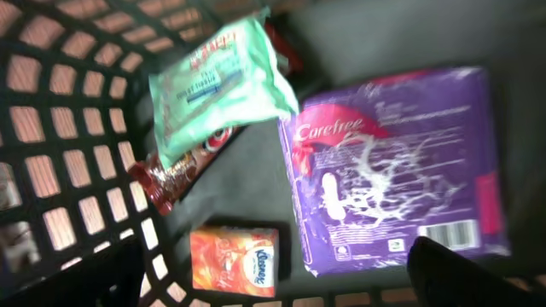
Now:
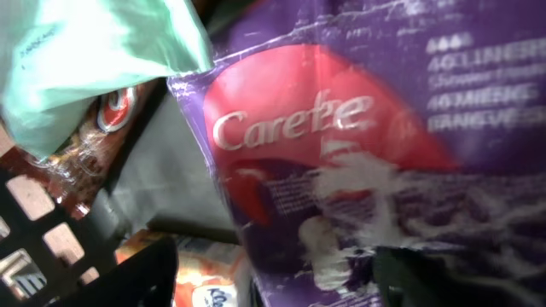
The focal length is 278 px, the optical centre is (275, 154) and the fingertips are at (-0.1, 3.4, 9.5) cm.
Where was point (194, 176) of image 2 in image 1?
[247, 185]
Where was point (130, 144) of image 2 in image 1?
[207, 166]
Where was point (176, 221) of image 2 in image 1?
[226, 217]
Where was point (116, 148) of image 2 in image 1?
[205, 165]
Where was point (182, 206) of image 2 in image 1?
[233, 206]
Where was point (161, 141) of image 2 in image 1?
[230, 163]
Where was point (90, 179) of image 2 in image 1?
[185, 183]
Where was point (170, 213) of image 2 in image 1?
[223, 212]
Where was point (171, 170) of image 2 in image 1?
[232, 181]
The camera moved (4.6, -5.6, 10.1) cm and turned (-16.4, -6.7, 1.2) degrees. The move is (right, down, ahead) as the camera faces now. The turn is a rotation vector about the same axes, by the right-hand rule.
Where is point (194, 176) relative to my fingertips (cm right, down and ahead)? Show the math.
Same point in image 1: (247, 185)
Lens distortion: small
With the camera's turn undone = (247, 185) rotated by (16.4, 6.7, -1.2) degrees = (280, 105)
Parallax in x = 280 - 194 = 86 px
Pixels from centre = 280 - 275 = 5 px
Depth = (focal length * move right - pixels from centre * move ahead) / parallax = (278 * 4.6 - 5 * 10.1) / 86 = (1278.8 - 50.5) / 86 = 1228.3 / 86 = 14.3 cm
Right of the camera = (x - centre x) * depth / focal length = (194 - 275) * 14.3 / 278 = -4.2 cm
Down from the camera = (y - centre y) * depth / focal length = (176 - 154) * 14.3 / 278 = 1.1 cm
Offset = (right, down, depth) - fingertips = (-4.2, 1.1, 14.3) - (-0.1, 3.4, 9.5) = (-4.1, -2.3, 4.8) cm
If I closed now, would that point be between the fingertips? no
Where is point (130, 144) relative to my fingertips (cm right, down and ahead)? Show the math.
Same point in image 1: (207, 166)
Lens distortion: small
With the camera's turn undone = (207, 166) rotated by (16.4, 6.7, -1.2) degrees = (239, 87)
Parallax in x = 239 - 130 = 109 px
Pixels from centre = 239 - 275 = -36 px
Depth = (focal length * move right - pixels from centre * move ahead) / parallax = (278 * 4.6 - (-36) * 10.1) / 109 = (1278.8 - (-363.6)) / 109 = 1642.4 / 109 = 15.1 cm
Right of the camera = (x - centre x) * depth / focal length = (130 - 275) * 15.1 / 278 = -7.9 cm
Down from the camera = (y - centre y) * depth / focal length = (144 - 154) * 15.1 / 278 = -0.5 cm
Offset = (right, down, depth) - fingertips = (-7.9, -0.5, 15.1) - (-0.1, 3.4, 9.5) = (-7.8, -3.9, 5.6) cm
If I closed now, would that point be between the fingertips? no
